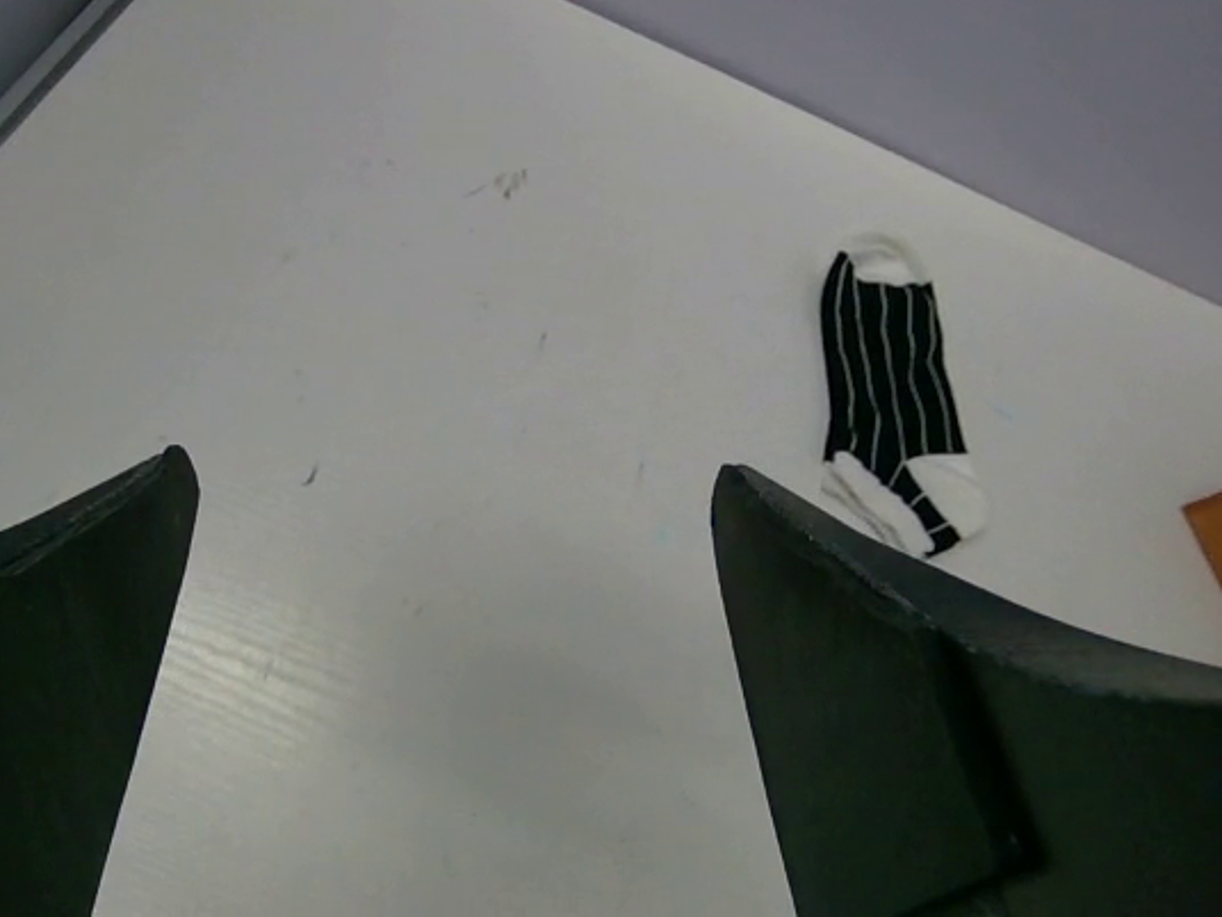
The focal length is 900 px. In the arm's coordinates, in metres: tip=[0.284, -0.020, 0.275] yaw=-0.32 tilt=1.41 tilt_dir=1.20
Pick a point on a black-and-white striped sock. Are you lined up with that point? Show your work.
Black-and-white striped sock: pixel (899, 471)
Where the gripper would land, going straight down: (302, 718)
Gap right in the picture ~ 0.308 m
Gap up in the picture ~ 0.142 m
Picture right, in the arm's axes = (cos(yaw), sin(yaw)) = (cos(-0.32), sin(-0.32)) = (0.949, -0.315)
Picture up, in the arm's axes = (-sin(yaw), cos(yaw)) = (0.315, 0.949)
Move = gap right * picture right + gap up * picture up = 0.308 * (0.949, -0.315) + 0.142 * (0.315, 0.949) = (0.337, 0.038) m
Goal = tip + move = (0.284, -0.020) + (0.337, 0.038) = (0.621, 0.018) m
Distance to move = sqrt(0.337**2 + 0.038**2) = 0.339 m
Lined up (within 0.02 m)? 0.339 >= 0.02, so no
